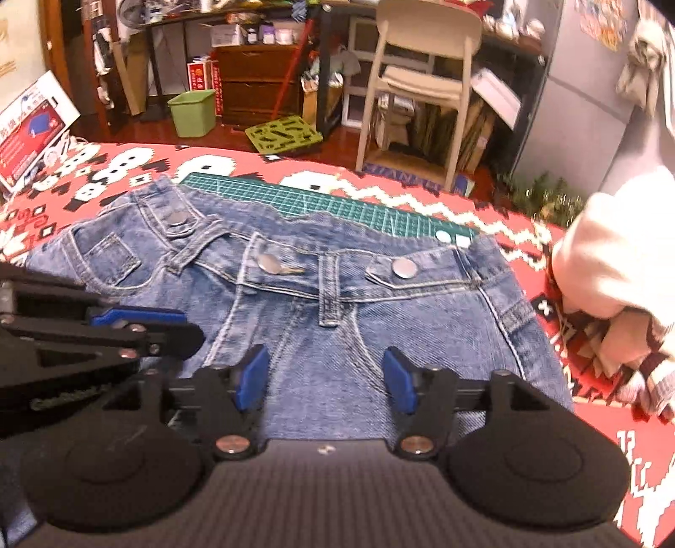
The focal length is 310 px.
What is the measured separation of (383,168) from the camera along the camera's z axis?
4.218 ft

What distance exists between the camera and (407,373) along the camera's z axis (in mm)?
98

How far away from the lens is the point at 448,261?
21.3 cm

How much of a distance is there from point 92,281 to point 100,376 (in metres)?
0.145

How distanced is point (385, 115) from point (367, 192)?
1.266 m

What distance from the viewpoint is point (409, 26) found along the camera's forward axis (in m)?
0.719

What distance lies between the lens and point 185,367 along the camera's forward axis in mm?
151

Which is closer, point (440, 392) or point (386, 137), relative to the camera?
point (440, 392)

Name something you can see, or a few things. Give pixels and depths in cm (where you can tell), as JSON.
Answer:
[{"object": "jeans", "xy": [338, 337], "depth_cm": 17.6}, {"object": "beige chair", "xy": [422, 76], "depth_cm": 99.1}, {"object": "bundled white garment", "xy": [612, 253]}, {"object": "green bin", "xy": [192, 112], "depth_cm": 139.6}]

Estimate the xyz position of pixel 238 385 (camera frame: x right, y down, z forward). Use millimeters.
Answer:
(-25, 32, 86)

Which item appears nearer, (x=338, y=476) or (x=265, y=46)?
(x=338, y=476)

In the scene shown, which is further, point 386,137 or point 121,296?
point 386,137

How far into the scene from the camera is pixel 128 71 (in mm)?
1655

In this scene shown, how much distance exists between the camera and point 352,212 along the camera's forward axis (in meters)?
0.273

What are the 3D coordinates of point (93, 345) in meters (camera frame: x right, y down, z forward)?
(-0.084, 0.025, 0.090)

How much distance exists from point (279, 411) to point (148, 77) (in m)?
2.693

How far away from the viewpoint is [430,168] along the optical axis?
1.325 m

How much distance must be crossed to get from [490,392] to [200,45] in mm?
2418
